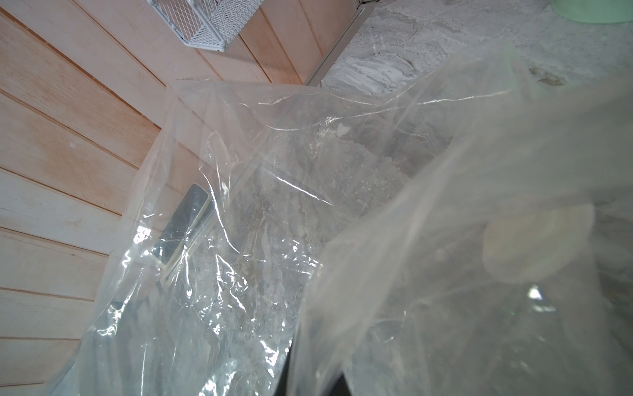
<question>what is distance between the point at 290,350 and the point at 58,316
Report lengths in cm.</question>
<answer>51.0 centimetres.</answer>
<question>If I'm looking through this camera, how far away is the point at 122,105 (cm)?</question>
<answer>30.0 centimetres.</answer>
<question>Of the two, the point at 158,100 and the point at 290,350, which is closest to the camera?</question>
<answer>The point at 290,350.</answer>
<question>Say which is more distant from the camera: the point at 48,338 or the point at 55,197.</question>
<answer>The point at 48,338.</answer>
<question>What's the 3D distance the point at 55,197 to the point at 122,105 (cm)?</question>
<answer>14.4 centimetres.</answer>
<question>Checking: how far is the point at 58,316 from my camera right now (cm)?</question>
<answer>35.9 centimetres.</answer>
